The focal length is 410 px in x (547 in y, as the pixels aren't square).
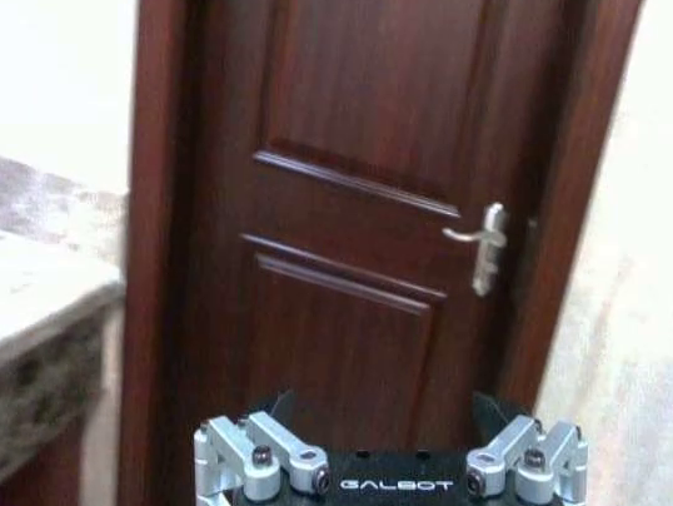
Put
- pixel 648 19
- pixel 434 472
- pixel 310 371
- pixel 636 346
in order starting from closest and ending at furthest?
pixel 434 472
pixel 648 19
pixel 636 346
pixel 310 371

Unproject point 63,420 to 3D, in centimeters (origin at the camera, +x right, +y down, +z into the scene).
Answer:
(-49.1, 22.7, 76.7)

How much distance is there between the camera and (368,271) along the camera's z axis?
84.8cm

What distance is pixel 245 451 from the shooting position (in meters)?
0.140

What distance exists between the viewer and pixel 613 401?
0.726 m

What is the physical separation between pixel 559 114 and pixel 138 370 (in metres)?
0.871

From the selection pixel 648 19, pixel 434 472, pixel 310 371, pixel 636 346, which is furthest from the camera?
pixel 310 371

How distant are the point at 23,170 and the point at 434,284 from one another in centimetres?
80.4

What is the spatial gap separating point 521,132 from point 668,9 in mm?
254

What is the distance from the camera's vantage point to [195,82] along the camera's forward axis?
809 mm

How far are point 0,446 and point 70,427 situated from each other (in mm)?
214

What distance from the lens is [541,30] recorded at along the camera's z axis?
2.410 ft

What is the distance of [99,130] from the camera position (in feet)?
2.592

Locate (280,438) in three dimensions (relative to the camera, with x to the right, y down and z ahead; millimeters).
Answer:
(-19, 48, 141)

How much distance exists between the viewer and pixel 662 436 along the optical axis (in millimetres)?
722

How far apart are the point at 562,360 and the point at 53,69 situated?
1.017m

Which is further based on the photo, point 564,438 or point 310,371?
point 310,371

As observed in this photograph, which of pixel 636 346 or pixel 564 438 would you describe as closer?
pixel 564 438

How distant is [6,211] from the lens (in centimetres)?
82.2

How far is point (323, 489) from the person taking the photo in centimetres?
12.7

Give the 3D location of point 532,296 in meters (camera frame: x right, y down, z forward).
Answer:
(0.348, 0.057, 0.698)

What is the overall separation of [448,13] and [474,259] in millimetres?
356
